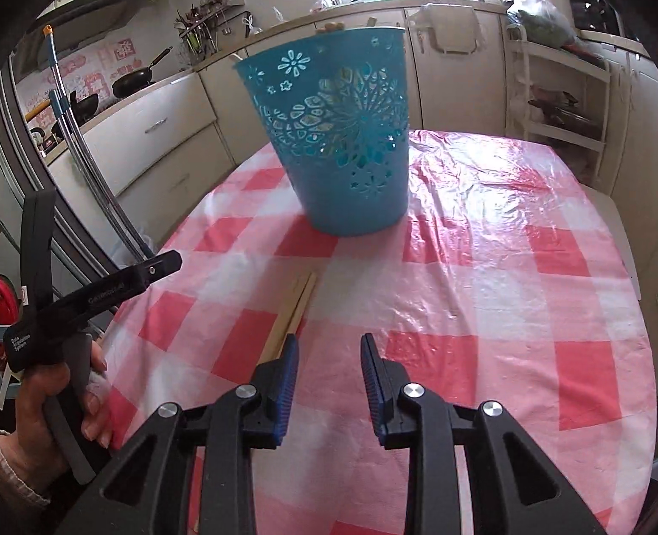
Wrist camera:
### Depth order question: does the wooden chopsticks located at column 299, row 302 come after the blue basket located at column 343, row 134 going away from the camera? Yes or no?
Yes

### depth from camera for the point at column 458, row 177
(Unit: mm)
245 mm

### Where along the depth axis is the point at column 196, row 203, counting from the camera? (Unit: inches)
50.4 in

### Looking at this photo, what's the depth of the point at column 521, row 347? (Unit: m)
0.117 m

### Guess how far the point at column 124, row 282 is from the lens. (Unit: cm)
12.5 cm

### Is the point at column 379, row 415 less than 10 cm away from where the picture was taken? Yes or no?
Yes

